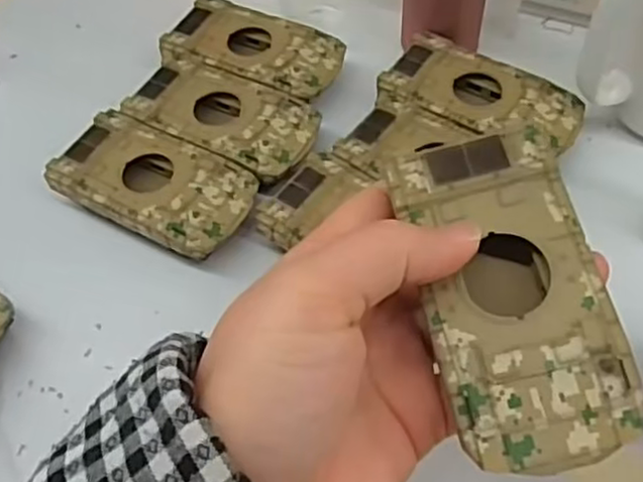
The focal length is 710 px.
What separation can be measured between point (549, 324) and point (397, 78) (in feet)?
0.645

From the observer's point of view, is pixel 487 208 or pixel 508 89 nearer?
pixel 487 208

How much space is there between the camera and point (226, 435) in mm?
165

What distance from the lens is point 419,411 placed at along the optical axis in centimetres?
21.8

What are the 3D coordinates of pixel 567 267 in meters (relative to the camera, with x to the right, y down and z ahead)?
(0.069, 0.007, 0.203)

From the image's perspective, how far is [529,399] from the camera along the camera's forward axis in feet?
0.638

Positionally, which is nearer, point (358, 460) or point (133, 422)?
point (133, 422)

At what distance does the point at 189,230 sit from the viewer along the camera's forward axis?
31.7 centimetres

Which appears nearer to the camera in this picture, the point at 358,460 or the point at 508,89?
the point at 358,460

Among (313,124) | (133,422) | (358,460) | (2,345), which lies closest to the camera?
(133,422)

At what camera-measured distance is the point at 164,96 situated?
36.3 centimetres

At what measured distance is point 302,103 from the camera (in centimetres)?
36.0

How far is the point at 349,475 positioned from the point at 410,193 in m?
0.083

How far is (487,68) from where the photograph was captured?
36.7 cm

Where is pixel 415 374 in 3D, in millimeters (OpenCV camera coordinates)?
(29, 41, 223)

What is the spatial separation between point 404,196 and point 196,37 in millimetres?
220

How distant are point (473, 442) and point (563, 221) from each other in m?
0.068

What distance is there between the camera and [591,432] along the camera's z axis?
0.191 m

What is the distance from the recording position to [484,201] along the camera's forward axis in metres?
0.214

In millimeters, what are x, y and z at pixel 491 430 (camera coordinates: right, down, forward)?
(45, 50, 194)

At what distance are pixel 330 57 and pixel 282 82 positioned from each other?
32mm

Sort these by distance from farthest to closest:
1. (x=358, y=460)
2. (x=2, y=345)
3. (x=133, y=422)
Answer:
(x=2, y=345) → (x=358, y=460) → (x=133, y=422)

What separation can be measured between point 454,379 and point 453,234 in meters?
0.040
